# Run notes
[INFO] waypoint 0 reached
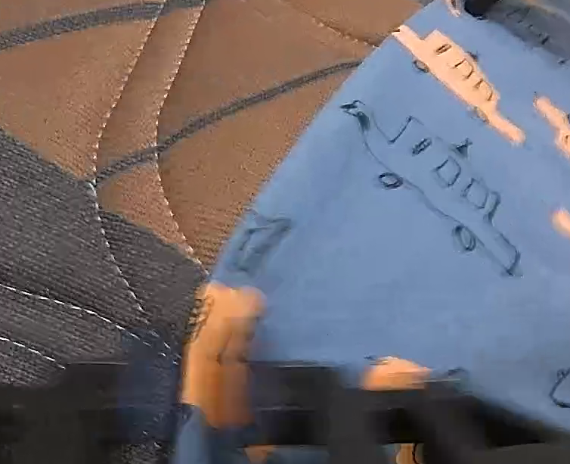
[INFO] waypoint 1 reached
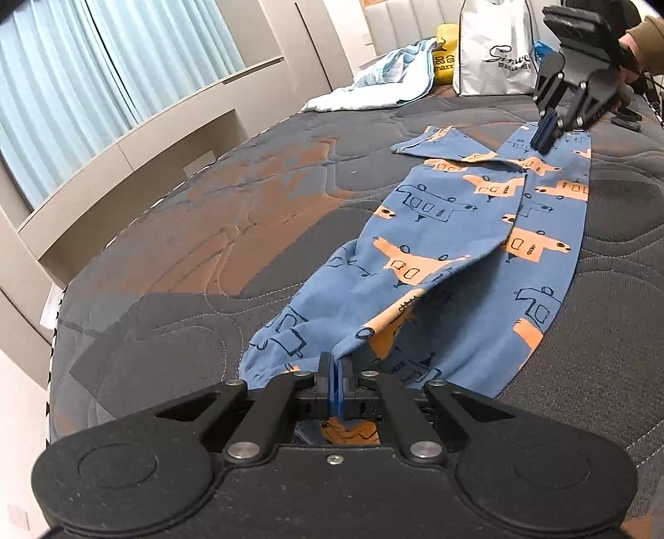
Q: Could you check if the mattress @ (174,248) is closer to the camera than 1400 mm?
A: Yes
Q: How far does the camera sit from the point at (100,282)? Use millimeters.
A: 649 mm
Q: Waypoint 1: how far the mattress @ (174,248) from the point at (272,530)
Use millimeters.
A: 646 mm
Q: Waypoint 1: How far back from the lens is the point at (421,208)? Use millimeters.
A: 350 mm
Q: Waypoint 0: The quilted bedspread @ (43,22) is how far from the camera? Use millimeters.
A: 205 mm
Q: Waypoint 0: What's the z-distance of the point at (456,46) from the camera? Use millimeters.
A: 308 mm
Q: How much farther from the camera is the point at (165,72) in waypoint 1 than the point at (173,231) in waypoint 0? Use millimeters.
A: 1248 mm
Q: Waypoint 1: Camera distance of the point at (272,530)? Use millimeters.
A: 40 mm
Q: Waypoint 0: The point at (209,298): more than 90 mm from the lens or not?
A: Yes
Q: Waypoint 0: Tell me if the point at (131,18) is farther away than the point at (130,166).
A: Yes
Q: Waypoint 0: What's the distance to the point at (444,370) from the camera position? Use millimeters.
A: 177 mm
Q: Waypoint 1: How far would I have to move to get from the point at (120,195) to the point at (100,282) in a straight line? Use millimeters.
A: 1227 mm
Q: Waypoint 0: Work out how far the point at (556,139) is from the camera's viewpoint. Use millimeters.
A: 296 mm
